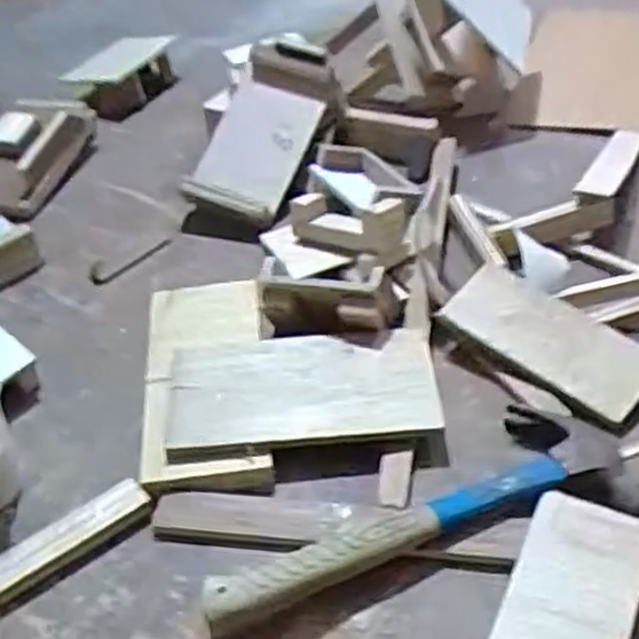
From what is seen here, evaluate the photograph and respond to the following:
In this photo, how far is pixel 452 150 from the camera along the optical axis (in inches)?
34.77

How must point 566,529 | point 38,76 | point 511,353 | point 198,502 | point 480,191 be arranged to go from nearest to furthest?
point 566,529 < point 198,502 < point 511,353 < point 480,191 < point 38,76

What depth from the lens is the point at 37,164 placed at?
93.3cm

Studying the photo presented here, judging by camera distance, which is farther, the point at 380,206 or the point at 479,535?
the point at 380,206

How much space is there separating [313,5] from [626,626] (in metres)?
1.081

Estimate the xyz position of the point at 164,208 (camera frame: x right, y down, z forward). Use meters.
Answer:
(-0.160, -0.113, 0.873)

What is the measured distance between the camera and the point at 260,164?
913mm

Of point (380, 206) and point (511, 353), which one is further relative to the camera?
point (380, 206)

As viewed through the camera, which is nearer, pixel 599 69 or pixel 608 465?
pixel 608 465

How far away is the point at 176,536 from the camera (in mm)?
550

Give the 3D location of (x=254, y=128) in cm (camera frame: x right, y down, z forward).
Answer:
(-6.9, -20.3, 91.4)

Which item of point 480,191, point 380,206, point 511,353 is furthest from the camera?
point 480,191

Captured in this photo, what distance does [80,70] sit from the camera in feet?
3.475

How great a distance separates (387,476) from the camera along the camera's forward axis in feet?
1.887

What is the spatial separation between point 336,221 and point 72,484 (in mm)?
326

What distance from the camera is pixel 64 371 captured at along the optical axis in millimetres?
695

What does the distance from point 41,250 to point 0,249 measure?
0.127ft

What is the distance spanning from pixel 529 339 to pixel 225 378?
228 millimetres

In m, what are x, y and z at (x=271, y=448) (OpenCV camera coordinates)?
(-0.033, 0.089, 0.581)

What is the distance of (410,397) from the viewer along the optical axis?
1.952 feet

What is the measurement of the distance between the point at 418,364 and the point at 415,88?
0.449 m

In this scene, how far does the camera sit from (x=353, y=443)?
1.904 feet

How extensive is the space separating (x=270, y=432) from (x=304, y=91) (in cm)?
42.9
